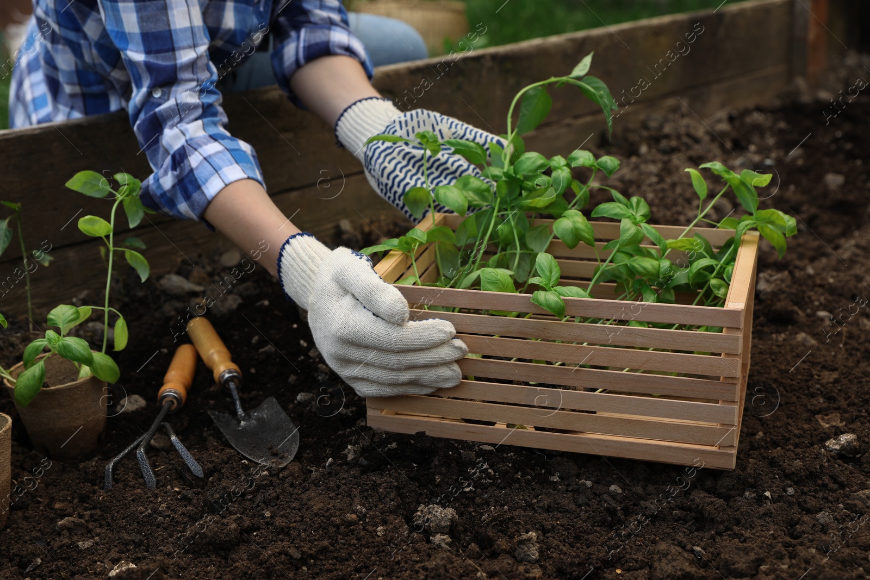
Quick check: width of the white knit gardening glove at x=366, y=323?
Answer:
~0.089 metres.
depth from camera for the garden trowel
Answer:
~1.063 metres.
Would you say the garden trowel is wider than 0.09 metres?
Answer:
Nope.
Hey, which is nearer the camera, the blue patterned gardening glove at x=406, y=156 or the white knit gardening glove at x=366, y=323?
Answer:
The white knit gardening glove.
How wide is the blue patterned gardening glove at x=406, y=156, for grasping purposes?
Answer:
~0.103 metres.
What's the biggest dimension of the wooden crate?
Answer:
~0.330 metres.
